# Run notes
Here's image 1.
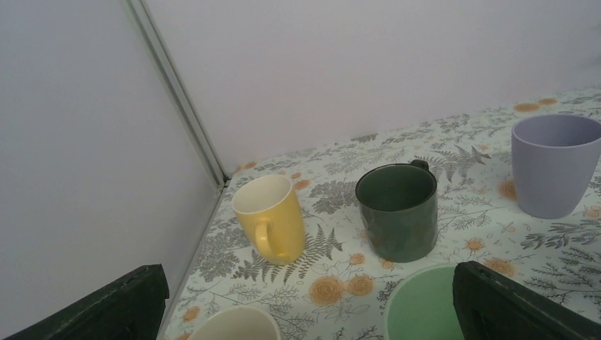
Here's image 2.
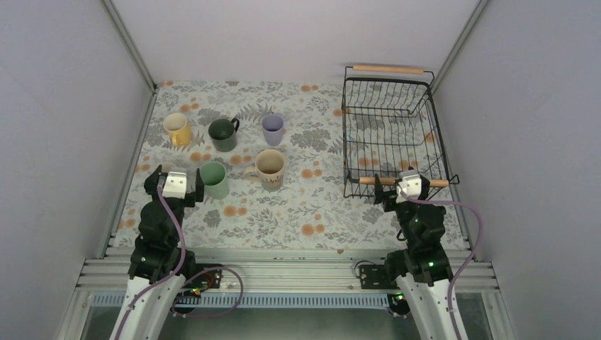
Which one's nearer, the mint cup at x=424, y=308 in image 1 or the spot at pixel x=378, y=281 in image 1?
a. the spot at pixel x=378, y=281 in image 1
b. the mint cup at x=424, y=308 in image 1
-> b
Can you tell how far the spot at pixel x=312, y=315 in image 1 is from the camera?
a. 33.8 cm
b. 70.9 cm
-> a
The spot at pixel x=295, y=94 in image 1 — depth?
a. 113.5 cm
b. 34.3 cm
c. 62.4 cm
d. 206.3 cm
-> c
